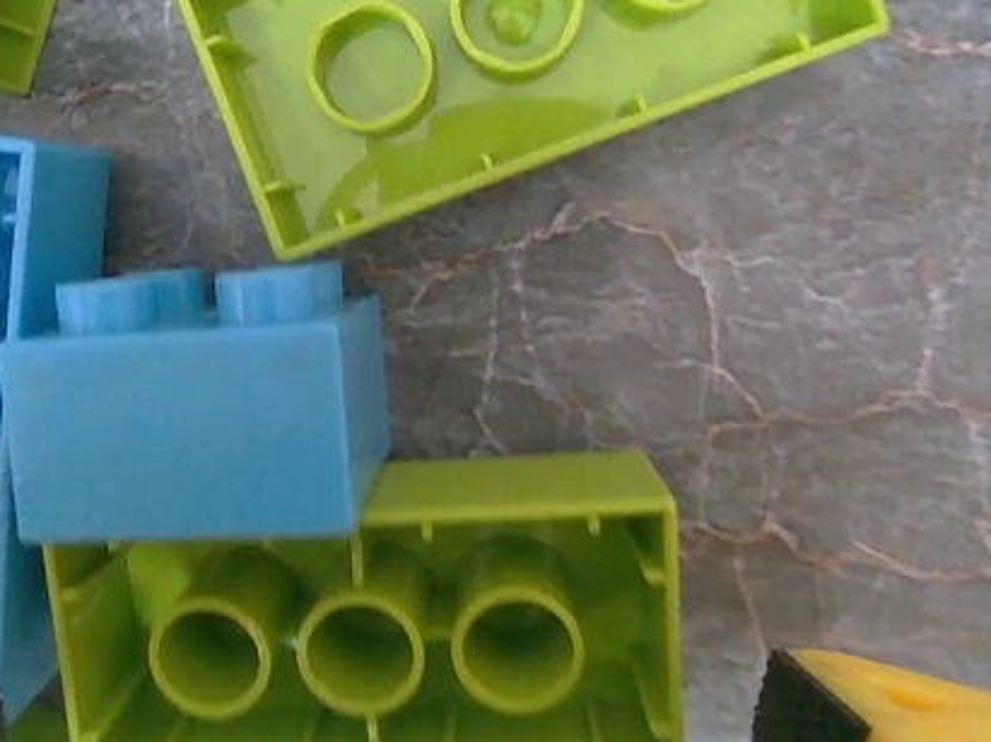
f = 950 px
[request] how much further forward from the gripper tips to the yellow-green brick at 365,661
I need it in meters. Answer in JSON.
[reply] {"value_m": 0.008}
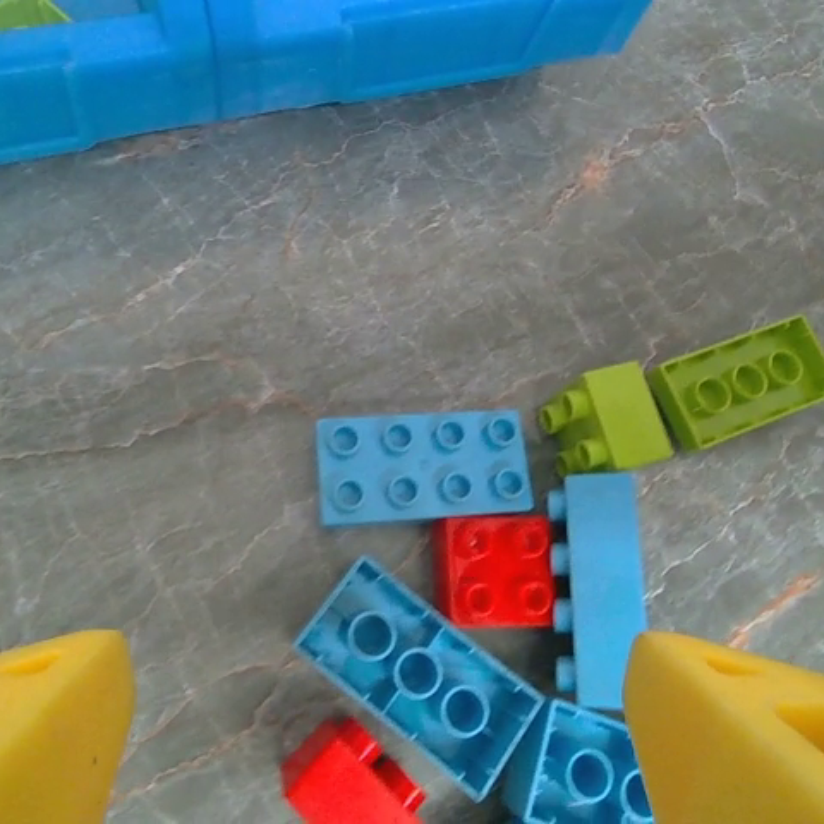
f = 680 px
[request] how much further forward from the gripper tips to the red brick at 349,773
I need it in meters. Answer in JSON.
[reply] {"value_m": 0.041}
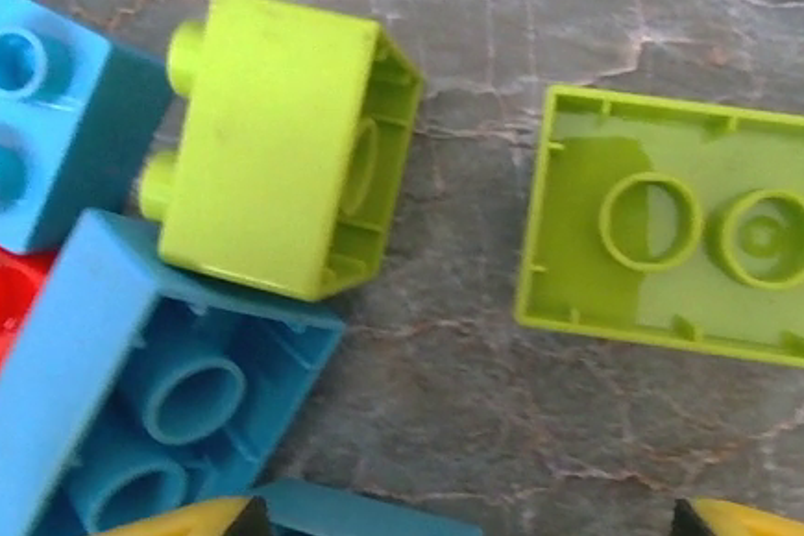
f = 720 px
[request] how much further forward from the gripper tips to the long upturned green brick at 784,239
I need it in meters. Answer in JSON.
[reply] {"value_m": 0.020}
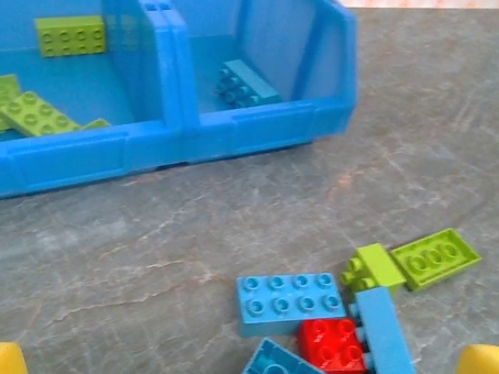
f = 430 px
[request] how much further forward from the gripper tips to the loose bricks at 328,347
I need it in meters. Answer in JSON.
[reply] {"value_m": 0.120}
